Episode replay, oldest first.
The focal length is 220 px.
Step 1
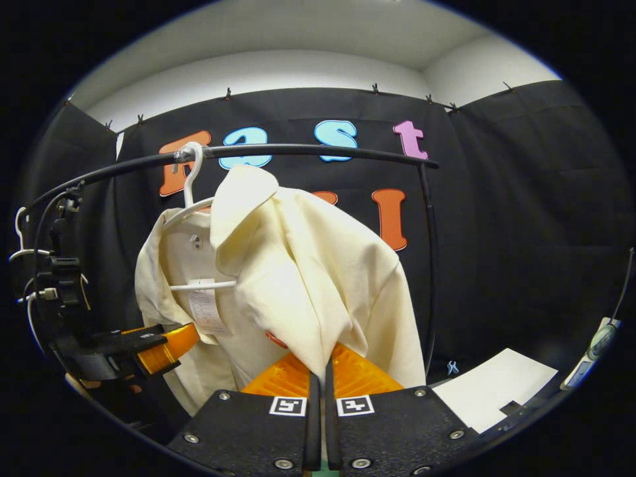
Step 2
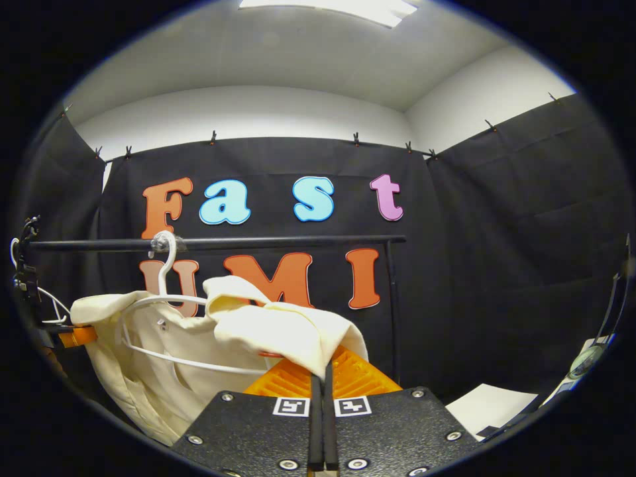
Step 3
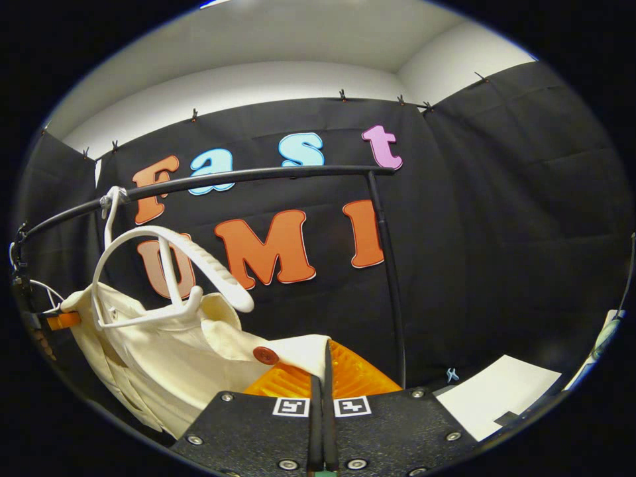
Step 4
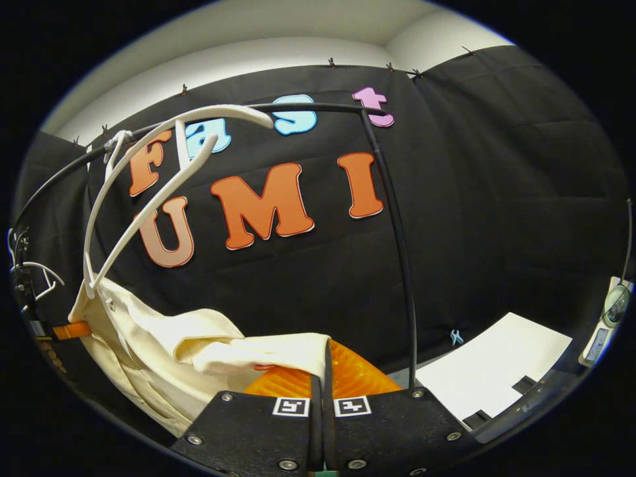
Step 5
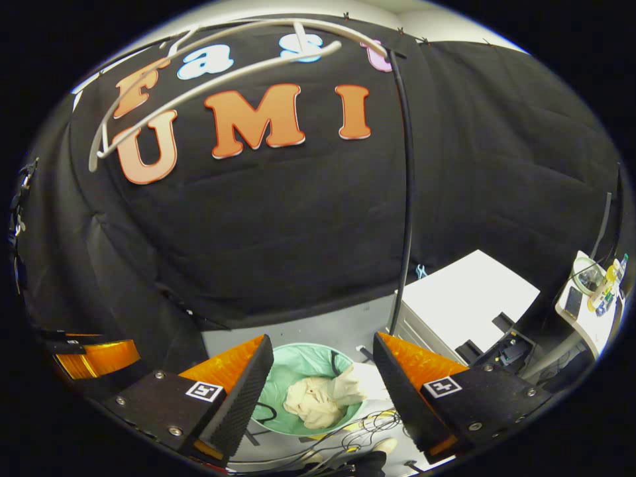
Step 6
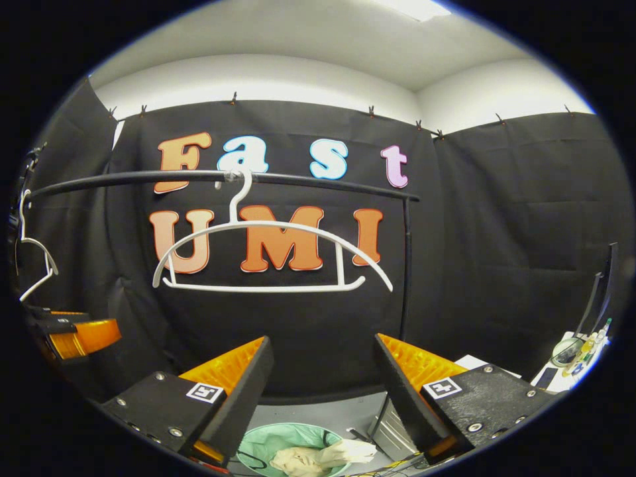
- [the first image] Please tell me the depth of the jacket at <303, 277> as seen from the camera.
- 141 mm
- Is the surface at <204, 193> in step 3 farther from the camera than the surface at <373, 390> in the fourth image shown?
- yes
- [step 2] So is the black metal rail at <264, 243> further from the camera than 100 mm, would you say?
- yes
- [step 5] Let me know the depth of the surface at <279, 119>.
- 683 mm
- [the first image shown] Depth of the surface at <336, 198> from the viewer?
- 862 mm
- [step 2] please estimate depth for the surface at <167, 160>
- 866 mm
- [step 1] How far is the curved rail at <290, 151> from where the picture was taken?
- 270 mm
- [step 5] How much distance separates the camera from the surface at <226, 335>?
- 1138 mm
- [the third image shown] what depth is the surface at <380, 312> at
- 859 mm
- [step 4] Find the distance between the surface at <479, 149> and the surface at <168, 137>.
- 1532 mm
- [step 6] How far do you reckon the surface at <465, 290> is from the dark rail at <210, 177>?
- 1397 mm
